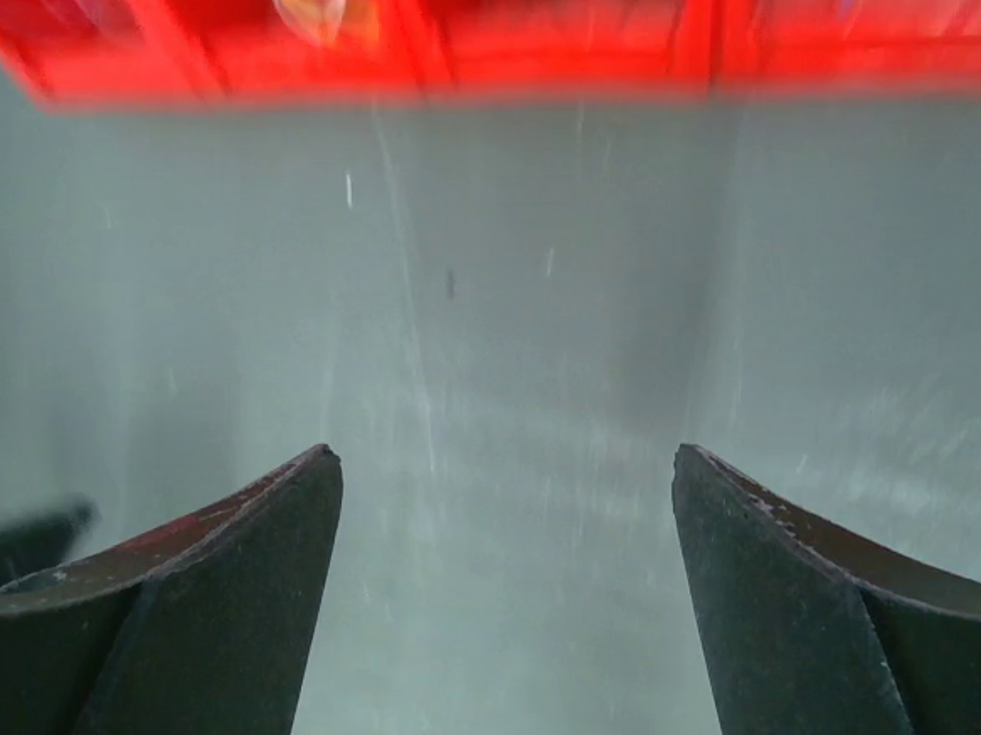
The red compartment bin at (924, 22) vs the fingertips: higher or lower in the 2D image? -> higher
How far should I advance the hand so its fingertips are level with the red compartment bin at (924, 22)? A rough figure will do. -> about 6 inches
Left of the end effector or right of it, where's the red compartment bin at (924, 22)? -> right
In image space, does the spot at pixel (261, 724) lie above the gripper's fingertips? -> no
